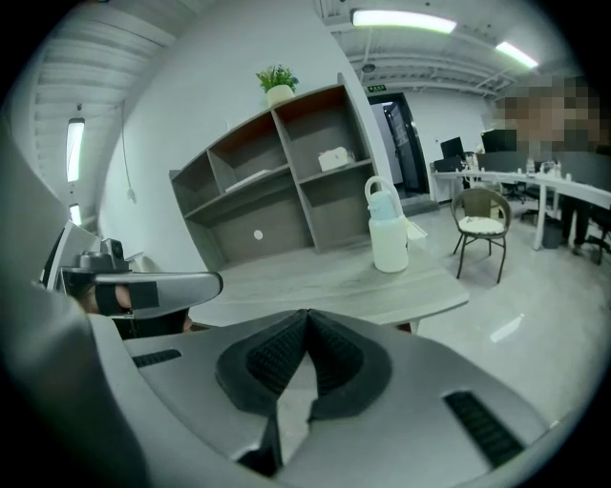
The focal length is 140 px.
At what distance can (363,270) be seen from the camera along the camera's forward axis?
1.144 feet

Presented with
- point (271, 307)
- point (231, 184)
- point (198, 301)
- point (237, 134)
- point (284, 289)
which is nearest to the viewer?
point (198, 301)

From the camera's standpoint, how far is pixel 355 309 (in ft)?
0.80

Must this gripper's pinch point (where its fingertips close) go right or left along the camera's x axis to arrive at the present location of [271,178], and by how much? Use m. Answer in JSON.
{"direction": "left", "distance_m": 0.127}

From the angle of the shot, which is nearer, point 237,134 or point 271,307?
point 271,307

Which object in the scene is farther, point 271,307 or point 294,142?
point 294,142

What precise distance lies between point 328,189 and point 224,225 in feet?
1.81

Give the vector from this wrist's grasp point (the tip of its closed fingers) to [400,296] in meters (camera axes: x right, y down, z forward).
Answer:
(0.181, 0.050, 0.124)

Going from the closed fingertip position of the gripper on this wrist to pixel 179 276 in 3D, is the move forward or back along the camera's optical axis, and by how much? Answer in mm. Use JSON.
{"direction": "back", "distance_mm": 24}

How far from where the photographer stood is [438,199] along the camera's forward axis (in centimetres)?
234.3

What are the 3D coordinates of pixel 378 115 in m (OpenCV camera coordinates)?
(1.633, -2.876, 2.453)

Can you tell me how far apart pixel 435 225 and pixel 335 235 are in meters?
2.19

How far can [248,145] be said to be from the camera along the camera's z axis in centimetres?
52.1

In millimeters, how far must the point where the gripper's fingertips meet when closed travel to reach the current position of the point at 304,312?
5

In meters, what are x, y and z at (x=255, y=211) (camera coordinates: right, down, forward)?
(-0.236, -0.140, 0.630)

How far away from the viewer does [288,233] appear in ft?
2.10

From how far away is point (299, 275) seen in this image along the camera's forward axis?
0.42 meters

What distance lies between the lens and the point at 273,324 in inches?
3.25

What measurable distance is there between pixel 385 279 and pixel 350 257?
149 mm

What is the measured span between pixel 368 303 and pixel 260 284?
0.33 meters

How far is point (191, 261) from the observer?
2.027 ft

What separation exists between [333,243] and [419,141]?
10.731ft

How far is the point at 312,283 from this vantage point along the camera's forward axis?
36.6 centimetres

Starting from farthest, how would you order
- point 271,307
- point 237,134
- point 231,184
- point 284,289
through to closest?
point 231,184, point 237,134, point 284,289, point 271,307

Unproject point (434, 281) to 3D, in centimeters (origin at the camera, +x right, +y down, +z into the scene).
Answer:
(25.3, 8.0, 22.4)

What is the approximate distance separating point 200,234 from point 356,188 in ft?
2.59
